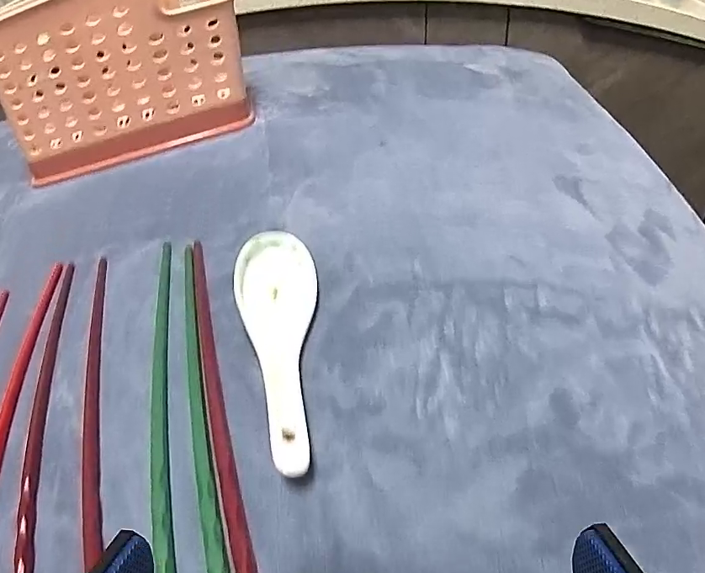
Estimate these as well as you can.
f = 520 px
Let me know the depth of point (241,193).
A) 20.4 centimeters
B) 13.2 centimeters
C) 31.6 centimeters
C
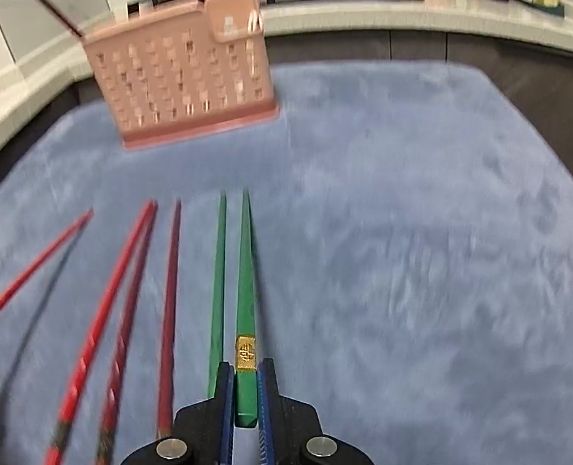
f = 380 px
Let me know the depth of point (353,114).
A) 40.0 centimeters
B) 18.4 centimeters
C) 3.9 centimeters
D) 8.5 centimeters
A
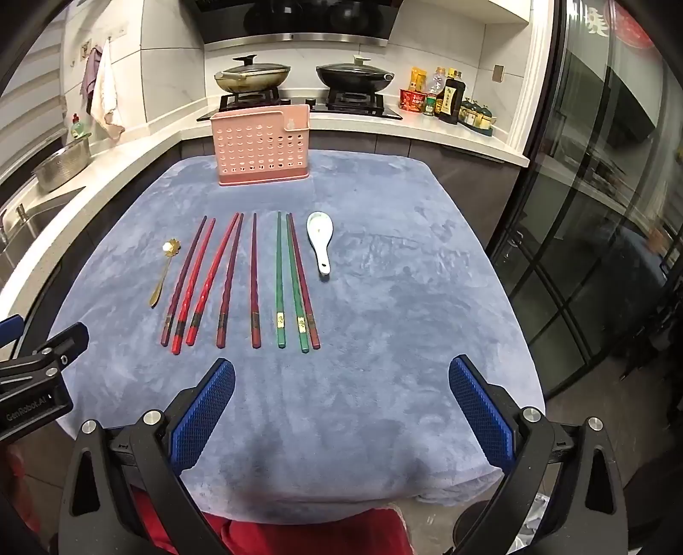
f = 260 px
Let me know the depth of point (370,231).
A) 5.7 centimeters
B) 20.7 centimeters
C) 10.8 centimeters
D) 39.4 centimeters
D
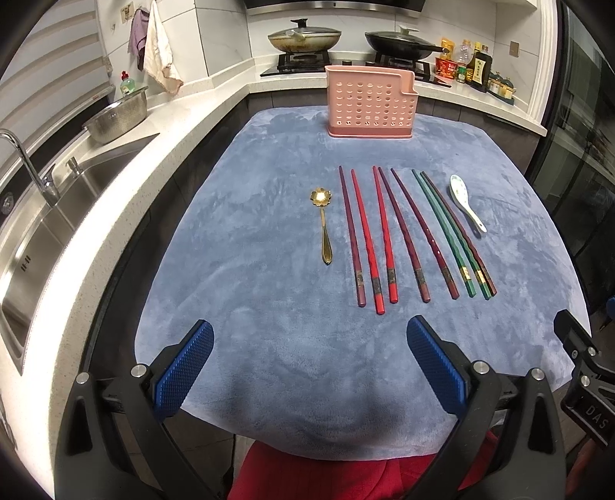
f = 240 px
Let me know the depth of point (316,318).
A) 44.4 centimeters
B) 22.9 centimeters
B
